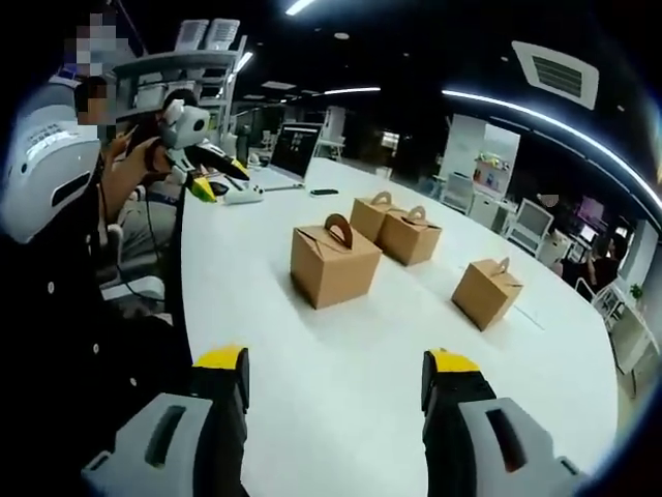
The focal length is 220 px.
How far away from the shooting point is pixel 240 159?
1063 mm

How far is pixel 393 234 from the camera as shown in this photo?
0.464m

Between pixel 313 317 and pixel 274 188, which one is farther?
pixel 274 188

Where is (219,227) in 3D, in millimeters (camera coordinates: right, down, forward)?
(-269, -53, 458)

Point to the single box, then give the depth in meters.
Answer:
(486, 292), 0.295 meters

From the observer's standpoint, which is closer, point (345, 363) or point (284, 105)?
point (345, 363)

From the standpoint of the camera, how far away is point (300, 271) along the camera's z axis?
323 mm

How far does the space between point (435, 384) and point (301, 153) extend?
90.2cm

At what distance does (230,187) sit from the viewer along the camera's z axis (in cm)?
72.4

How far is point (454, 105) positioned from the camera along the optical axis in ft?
12.314

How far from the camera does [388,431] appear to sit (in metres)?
0.160

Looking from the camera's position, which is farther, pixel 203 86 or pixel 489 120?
pixel 489 120

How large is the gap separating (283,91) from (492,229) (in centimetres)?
594.6

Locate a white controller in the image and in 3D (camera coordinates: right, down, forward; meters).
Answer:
(240, 197), at (-0.278, -0.155, 0.585)

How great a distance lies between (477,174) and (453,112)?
229.4cm

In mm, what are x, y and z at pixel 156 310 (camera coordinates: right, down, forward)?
(-461, 154, 408)

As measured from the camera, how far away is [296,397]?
7.28 inches

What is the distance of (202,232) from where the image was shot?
16.74 inches

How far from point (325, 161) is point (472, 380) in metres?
1.849
